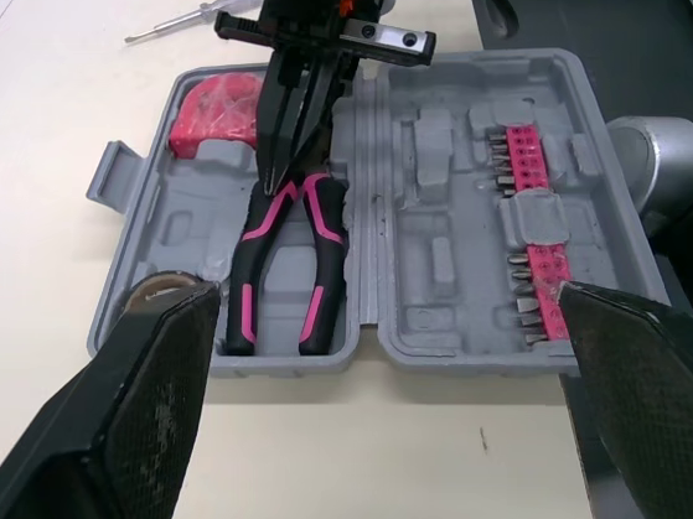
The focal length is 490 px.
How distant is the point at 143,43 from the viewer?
356 mm

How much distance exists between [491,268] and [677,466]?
0.155m

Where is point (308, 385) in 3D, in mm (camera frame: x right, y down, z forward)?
(-16, 53, 205)

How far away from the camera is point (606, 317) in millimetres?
83

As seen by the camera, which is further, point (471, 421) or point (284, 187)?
point (284, 187)

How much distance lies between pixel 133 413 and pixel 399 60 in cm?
19.0

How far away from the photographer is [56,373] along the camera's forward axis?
218 mm

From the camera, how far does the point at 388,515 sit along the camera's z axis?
6.97 inches

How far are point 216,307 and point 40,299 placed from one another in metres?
0.186

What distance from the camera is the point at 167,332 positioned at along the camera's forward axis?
7.4cm

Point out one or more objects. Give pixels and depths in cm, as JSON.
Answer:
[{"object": "pink-handled pliers", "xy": [251, 257], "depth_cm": 22.6}, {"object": "red tape measure", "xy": [213, 133], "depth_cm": 27.3}]

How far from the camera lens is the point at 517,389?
0.643ft

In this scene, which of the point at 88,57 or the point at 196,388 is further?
the point at 88,57

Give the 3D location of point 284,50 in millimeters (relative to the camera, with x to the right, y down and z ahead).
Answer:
(-28, -95, 220)

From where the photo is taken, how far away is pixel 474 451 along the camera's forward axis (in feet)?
0.610

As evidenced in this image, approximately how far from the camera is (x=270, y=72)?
227 millimetres

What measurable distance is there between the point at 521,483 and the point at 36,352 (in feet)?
0.704

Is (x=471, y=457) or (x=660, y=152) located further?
(x=660, y=152)
